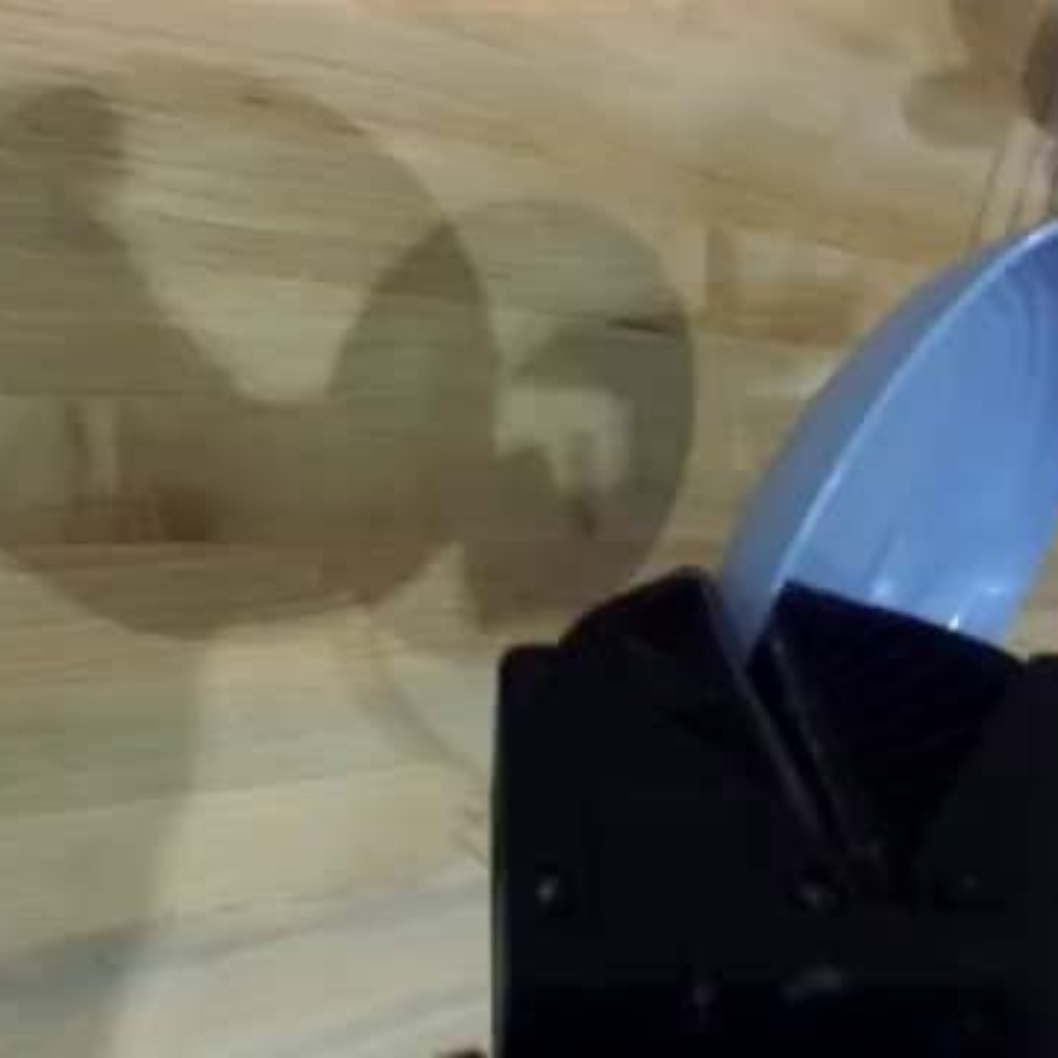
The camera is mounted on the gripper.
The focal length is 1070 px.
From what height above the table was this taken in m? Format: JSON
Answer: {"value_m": 0.358}
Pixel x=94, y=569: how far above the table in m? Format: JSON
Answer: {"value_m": 0.000}
